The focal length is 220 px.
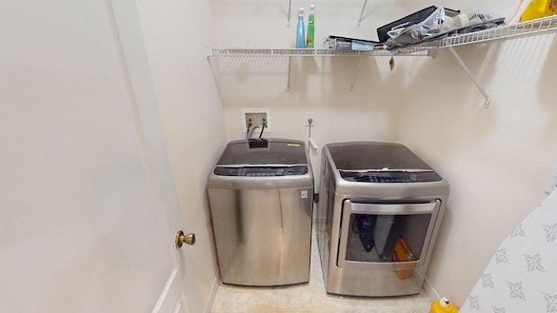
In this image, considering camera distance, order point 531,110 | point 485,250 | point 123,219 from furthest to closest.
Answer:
point 485,250 > point 531,110 > point 123,219

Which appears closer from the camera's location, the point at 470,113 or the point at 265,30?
the point at 470,113

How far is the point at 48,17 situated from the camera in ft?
1.17

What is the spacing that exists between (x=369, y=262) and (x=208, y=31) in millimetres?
1814

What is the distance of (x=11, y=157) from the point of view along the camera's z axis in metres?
0.31

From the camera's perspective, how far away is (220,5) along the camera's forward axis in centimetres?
161

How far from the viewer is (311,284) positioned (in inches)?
63.5

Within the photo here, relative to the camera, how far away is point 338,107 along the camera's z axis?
186 centimetres

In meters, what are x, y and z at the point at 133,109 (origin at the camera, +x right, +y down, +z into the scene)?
(-0.35, -0.11, 0.56)

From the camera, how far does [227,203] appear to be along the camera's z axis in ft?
4.35

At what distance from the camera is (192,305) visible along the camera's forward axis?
0.87 meters

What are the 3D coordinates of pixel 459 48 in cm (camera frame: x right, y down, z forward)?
(100, -60, 120)

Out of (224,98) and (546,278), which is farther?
(224,98)

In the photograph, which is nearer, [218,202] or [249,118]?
[218,202]

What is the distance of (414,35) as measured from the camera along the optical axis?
1018 mm

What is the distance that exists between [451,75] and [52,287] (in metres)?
1.77

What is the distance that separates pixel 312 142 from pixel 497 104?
47.1 inches

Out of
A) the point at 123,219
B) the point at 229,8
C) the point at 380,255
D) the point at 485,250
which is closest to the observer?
the point at 123,219

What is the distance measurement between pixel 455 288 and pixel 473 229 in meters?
0.41

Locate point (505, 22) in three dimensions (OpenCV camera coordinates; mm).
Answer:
(946, -559, 899)

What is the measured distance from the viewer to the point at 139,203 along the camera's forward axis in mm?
568

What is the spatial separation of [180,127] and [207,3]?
97 cm

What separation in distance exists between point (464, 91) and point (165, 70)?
150 cm
